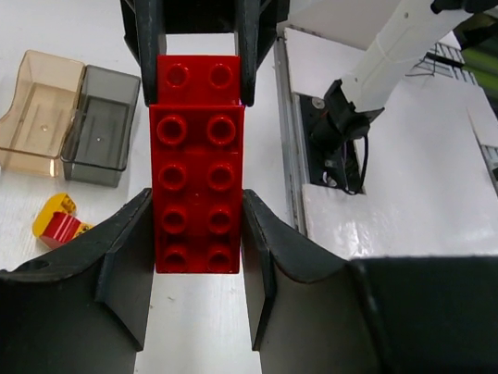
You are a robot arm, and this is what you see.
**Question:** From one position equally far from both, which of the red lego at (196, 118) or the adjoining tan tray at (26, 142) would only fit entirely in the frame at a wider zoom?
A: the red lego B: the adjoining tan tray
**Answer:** B

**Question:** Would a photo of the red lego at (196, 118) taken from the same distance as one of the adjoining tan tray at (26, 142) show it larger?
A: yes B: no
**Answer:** B

